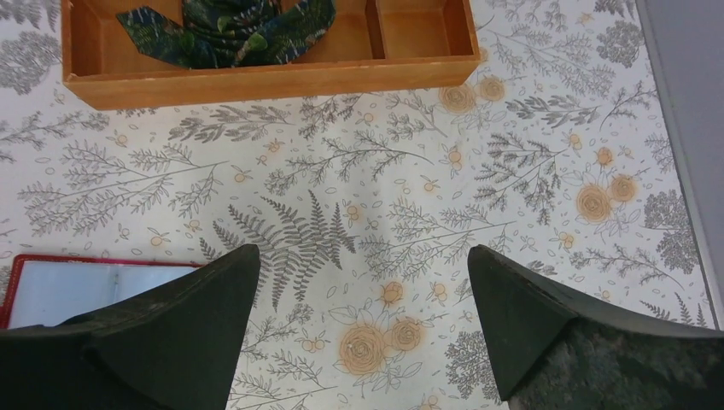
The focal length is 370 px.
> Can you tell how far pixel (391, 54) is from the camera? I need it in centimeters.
about 37 cm
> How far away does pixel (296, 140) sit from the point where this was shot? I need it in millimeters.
about 347 mm
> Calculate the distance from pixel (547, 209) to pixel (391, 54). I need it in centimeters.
about 22 cm
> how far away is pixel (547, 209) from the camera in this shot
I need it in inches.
about 15 in
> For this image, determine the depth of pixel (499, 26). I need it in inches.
about 16 in
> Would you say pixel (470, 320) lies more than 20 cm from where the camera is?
yes
